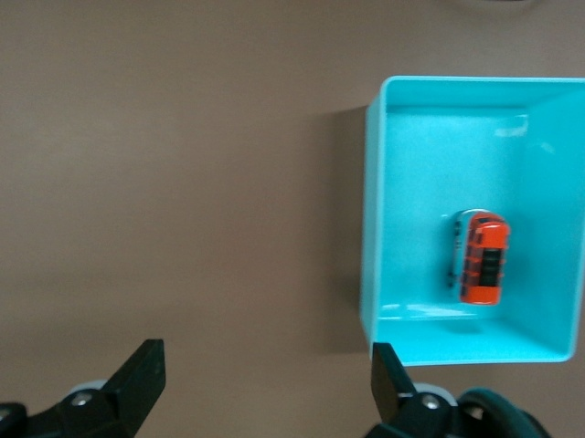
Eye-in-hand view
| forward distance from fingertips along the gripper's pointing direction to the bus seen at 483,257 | 25 cm |
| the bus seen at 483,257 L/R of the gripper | right |
